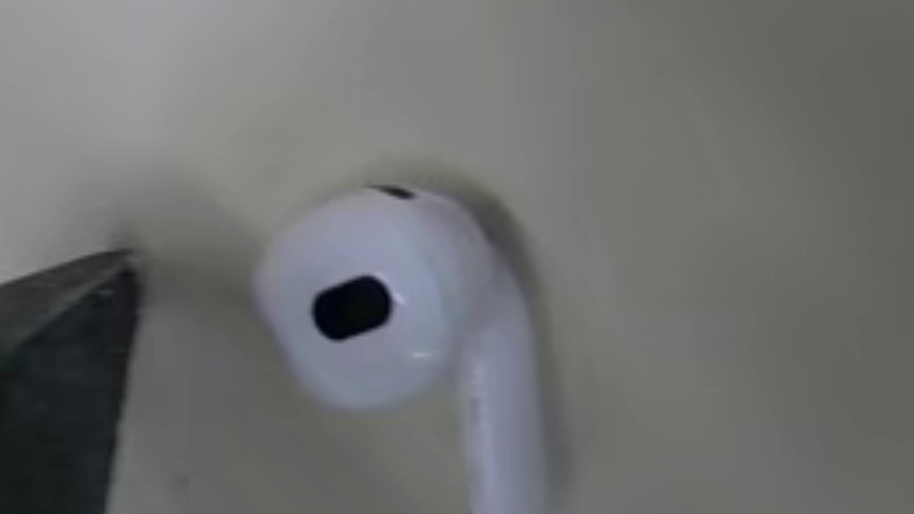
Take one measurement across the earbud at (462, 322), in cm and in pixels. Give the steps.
True span ≈ 1.6 cm
Endpoints: (377, 407), (511, 274)
Span in the image = sqrt((511 - 377)^2 + (407 - 274)^2) = 189 px
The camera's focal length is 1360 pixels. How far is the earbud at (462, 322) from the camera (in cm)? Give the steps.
Distance = focal length * true span / span in the image = 1360 * 1.6 / 189 = 11.5 cm
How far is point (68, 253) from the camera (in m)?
0.116
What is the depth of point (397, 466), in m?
0.122
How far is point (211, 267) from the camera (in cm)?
11.7
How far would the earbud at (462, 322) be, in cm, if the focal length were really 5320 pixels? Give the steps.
Distance = focal length * true span / span in the image = 5320 * 1.6 / 189 = 45.0 cm
